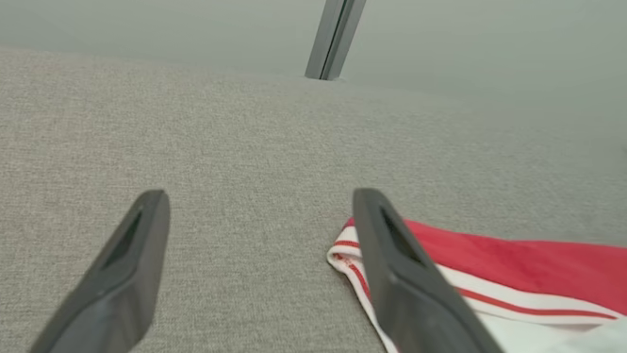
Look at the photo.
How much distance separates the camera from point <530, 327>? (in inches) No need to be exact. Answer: Estimated at 9 in.
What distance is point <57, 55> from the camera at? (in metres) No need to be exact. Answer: Point <57, 55> sits about 0.38 m away.
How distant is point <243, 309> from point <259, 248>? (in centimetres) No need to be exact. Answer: They're about 4 cm apart.
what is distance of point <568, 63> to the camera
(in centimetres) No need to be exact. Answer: Around 91 cm.
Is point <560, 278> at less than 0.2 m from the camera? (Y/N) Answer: N
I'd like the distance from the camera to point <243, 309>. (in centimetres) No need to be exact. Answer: 21 cm.
